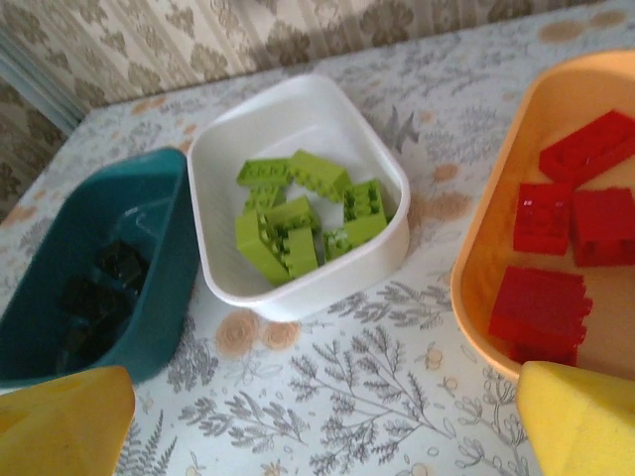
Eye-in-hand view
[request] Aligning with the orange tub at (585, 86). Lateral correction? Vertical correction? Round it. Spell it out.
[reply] Right by nineteen centimetres; up by five centimetres
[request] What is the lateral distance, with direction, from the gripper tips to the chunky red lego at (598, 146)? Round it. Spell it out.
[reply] Right by twenty centimetres
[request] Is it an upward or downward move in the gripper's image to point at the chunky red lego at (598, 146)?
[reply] Up
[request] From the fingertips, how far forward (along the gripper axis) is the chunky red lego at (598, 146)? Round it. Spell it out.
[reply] Twenty-one centimetres
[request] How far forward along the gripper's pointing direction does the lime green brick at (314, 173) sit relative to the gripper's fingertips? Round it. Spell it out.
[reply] Twenty-seven centimetres
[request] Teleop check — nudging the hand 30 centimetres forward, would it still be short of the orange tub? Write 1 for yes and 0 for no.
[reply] 0
